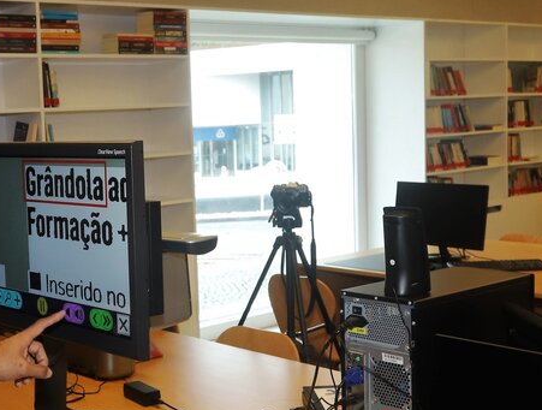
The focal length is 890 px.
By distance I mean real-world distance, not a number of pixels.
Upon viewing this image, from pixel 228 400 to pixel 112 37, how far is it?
10.9 feet

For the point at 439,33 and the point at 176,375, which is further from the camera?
the point at 439,33

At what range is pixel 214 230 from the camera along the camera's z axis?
6.52m

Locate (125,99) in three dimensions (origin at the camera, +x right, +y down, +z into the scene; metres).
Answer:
(-0.89, -0.65, 5.41)

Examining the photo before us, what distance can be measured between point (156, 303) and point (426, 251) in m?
0.74

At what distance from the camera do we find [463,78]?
300 inches

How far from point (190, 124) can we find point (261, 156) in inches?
52.5

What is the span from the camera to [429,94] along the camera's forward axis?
7.03 metres

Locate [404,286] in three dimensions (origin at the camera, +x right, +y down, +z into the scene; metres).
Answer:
(0.24, 0.15, 1.65)

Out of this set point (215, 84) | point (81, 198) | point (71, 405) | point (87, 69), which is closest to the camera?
point (81, 198)

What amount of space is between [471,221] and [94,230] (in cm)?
332

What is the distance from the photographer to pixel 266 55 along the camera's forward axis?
6.73m

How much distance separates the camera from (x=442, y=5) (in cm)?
728

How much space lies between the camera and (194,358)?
264 centimetres

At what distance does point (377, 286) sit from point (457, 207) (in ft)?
10.2

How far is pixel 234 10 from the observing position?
577 centimetres

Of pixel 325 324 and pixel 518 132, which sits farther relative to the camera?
pixel 518 132

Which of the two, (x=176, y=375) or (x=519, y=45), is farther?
(x=519, y=45)

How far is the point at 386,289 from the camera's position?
5.53ft

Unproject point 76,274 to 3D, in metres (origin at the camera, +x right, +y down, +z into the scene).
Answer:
(-0.39, 0.14, 1.76)

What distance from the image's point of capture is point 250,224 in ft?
21.7

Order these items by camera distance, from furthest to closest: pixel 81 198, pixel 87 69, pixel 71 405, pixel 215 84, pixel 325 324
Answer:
pixel 215 84, pixel 87 69, pixel 325 324, pixel 71 405, pixel 81 198

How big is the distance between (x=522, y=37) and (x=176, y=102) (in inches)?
152
